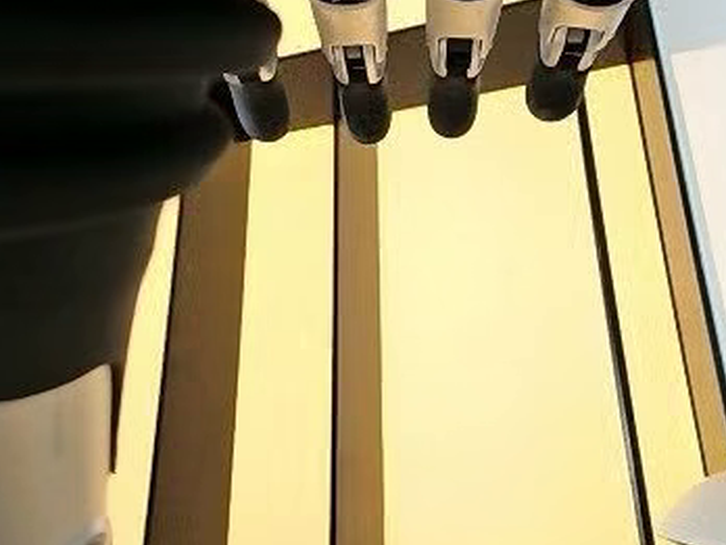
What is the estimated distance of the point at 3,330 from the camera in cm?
5.9

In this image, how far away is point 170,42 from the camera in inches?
2.11

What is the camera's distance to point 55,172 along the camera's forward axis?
0.175 ft

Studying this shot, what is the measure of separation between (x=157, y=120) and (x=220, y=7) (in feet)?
0.04

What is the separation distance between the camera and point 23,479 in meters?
0.07

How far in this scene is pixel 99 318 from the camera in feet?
0.21

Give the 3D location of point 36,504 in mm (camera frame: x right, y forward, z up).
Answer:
(-36, 71, -25)

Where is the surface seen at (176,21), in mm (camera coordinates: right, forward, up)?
(-15, 53, 20)

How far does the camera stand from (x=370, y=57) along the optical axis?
0.15 metres

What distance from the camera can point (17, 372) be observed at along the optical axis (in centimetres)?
6.2

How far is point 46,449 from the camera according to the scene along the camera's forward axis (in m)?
0.07

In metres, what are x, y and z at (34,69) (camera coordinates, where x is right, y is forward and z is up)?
(-0.023, 0.048, 0.014)

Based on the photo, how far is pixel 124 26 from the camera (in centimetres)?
5.1
